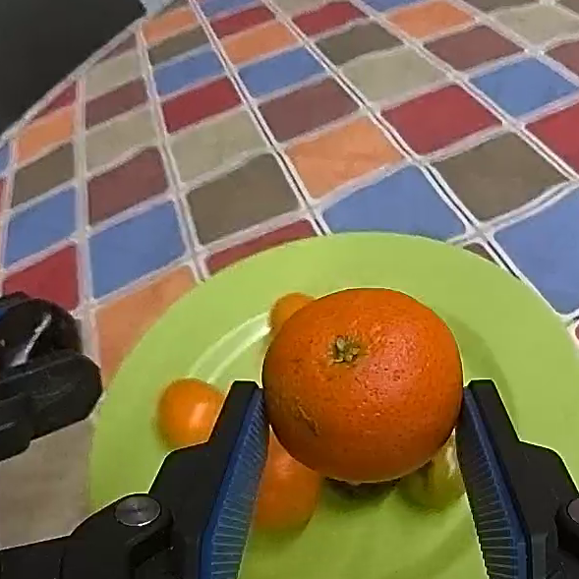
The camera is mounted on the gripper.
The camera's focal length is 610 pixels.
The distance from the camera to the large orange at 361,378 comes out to 11.1 centimeters.
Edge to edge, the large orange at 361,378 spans 4.0 centimeters.
